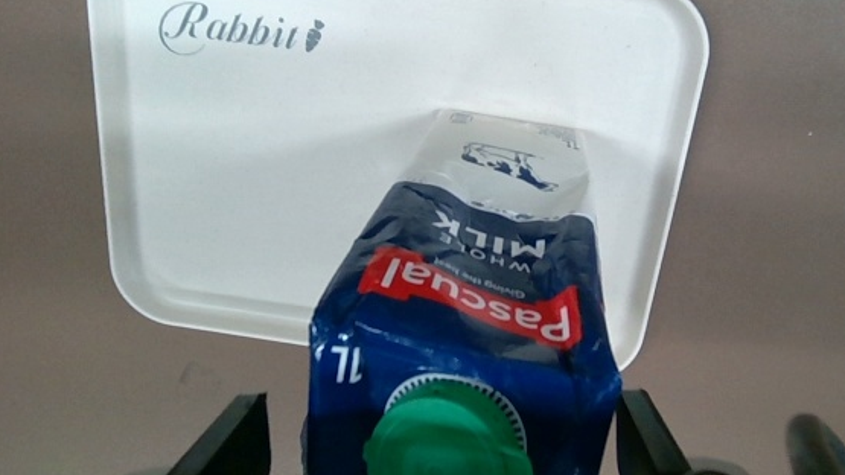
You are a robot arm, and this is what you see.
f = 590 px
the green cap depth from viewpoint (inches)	4.6
